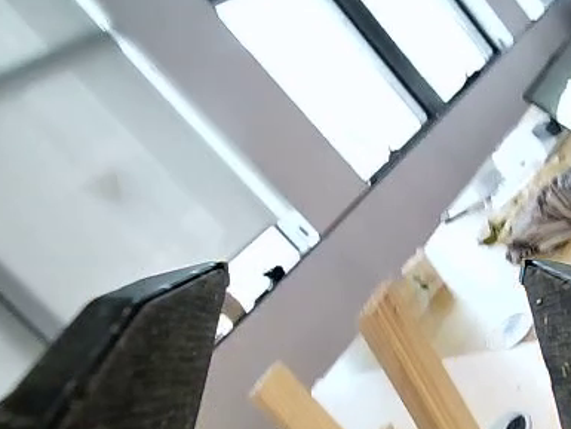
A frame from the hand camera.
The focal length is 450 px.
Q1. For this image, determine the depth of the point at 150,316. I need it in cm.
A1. 7.4

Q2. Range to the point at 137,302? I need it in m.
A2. 0.073

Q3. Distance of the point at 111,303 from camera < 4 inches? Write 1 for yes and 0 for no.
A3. 1

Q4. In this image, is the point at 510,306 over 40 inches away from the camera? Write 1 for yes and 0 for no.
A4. 0

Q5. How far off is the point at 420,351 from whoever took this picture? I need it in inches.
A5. 9.8

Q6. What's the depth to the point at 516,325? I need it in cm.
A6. 54.3

